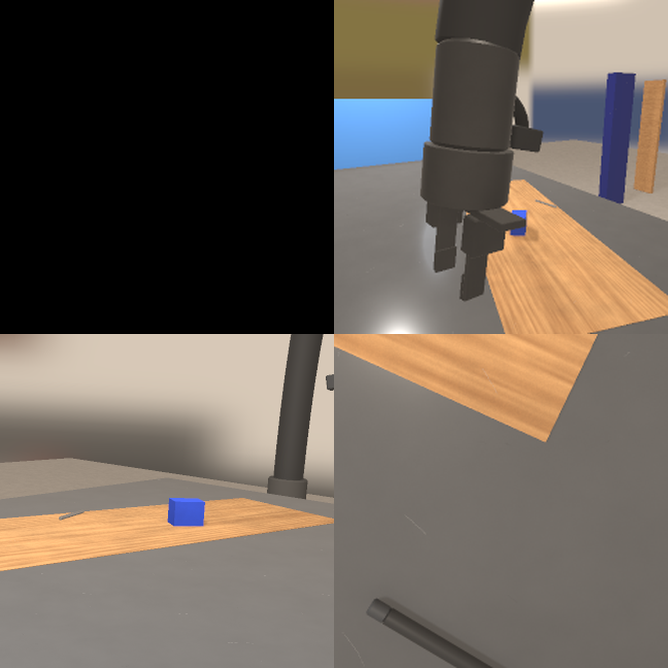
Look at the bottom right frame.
What's the range from the camera to the spot at pixel x=423, y=484, in cm?
=> 22.4 cm.
What's the straight distance from the pen seen at x=447, y=652 over to the spot at pixel x=442, y=585, in cm?
=> 3.2 cm.
From this vantage point, how far off is the spot at pixel x=463, y=575, in cm?
=> 23.5 cm.
what depth is the pen seen at x=447, y=652 at
(Unit: cm)
=> 23.5 cm.
Find the distance between the spot at pixel x=393, y=521 and the camera. (Unit: cm)
=> 22.8 cm.
